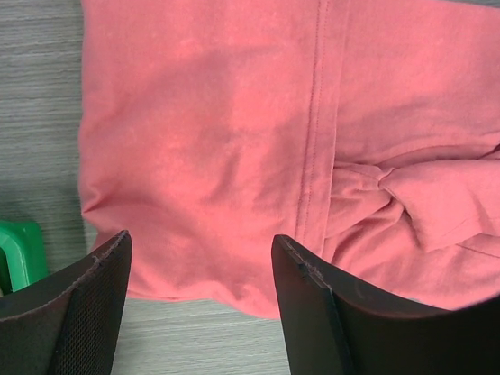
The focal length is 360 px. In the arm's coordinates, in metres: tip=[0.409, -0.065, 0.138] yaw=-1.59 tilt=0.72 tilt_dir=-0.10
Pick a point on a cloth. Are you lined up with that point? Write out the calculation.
Cloth: at (318, 112)
Going straight down, the gripper lands at: (196, 200)
Offset right in the picture ≈ 0.090 m
Offset up in the picture ≈ 0.063 m
Picture right, in the arm's axes = (cos(yaw), sin(yaw)) = (cos(-1.59), sin(-1.59)) = (-0.019, -1.000)
Picture up, in the arm's axes = (-sin(yaw), cos(yaw)) = (1.000, -0.019)
Move = offset right × picture right + offset up × picture up = 0.090 × (-0.019, -1.000) + 0.063 × (1.000, -0.019) = (0.061, -0.091) m
Target = tip + move = (0.409, -0.065) + (0.061, -0.091) = (0.470, -0.156) m
Distance to move = √(0.061² + (-0.091)²) = 0.110 m
Lined up (within 0.02 m)? 0.110 ≥ 0.02, so no
